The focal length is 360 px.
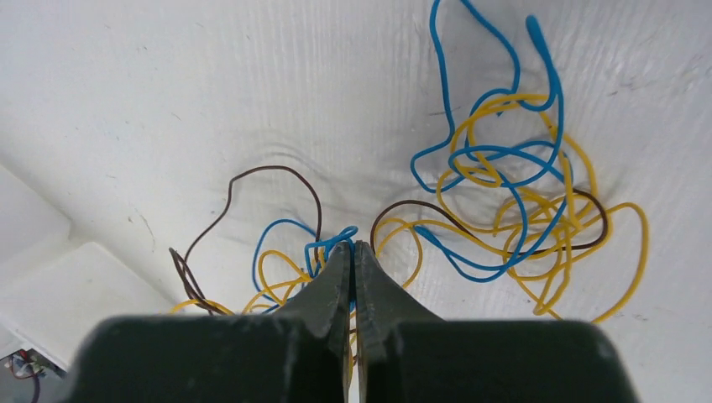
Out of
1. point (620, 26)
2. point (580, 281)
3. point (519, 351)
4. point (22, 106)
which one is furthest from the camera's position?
point (22, 106)

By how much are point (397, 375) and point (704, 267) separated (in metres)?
0.189

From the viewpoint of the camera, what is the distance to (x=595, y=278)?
0.560 ft

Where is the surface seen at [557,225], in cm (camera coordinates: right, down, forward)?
(9.2, 1.1, 16.3)

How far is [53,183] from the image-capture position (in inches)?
11.29

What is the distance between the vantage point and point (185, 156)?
22.2 cm

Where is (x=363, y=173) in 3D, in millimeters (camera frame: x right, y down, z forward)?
(5, -14, 185)

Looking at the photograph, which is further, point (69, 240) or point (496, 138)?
point (69, 240)

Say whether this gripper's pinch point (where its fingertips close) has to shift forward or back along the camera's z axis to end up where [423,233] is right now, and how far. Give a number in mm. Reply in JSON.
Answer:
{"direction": "forward", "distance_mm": 41}

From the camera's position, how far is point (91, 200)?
0.281 metres

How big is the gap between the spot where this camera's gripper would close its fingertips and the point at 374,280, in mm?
51

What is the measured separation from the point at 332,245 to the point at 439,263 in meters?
0.063

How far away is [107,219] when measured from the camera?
286 mm

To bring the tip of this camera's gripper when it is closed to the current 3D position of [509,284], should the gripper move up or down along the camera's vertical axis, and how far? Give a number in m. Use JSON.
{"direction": "down", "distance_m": 0.026}

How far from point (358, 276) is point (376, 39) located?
0.101 metres

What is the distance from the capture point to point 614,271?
0.544ft

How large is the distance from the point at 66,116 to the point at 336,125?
0.641ft

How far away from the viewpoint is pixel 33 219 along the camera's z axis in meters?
0.290

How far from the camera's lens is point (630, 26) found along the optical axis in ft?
0.398

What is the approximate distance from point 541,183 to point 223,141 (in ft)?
0.543

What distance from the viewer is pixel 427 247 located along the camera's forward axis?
195mm

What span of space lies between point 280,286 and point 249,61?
0.485 feet

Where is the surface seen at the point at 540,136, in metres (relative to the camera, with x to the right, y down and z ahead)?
(0.077, -0.026, 0.148)

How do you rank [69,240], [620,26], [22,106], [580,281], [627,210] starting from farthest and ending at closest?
1. [69,240]
2. [22,106]
3. [580,281]
4. [627,210]
5. [620,26]

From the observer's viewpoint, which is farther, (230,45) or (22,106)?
(22,106)

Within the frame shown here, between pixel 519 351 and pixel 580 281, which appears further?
pixel 580 281

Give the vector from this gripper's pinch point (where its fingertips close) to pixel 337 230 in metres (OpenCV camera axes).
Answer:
(-0.008, -0.001, 0.060)
